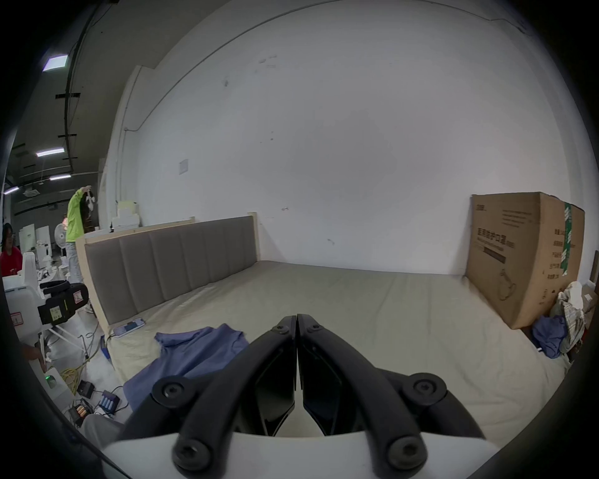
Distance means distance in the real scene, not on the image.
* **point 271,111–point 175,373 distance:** 1.618 m
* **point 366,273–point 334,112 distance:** 1.067 m
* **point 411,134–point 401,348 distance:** 1.108 m
